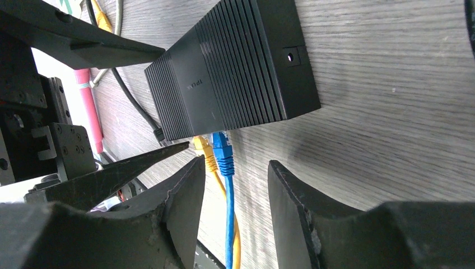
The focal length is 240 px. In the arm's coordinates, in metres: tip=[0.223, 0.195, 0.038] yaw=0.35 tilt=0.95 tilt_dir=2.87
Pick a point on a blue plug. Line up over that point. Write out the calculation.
Blue plug: pixel (222, 151)
Spot straight below the gripper: (264, 150)
Error right in the image ≈ -0.023 m
Error up in the image ≈ -0.003 m
Image right, in the arm's axes = (cos(yaw), sin(yaw)) = (cos(0.35), sin(0.35)) = (0.939, 0.343)
Image up, in the arm's axes = (-sin(yaw), cos(yaw)) = (-0.343, 0.939)
Move = error right × image right + error up × image up = -0.023 × (0.939, 0.343) + (-0.003) × (-0.343, 0.939) = (-0.021, -0.011) m
New position = tip + move = (0.223, 0.195) + (-0.021, -0.011) = (0.202, 0.184) m
Length of the move = √((-0.021)² + (-0.011)²) = 0.024 m
Already lined up (within 0.02 m)? 0.024 ≥ 0.02, so no
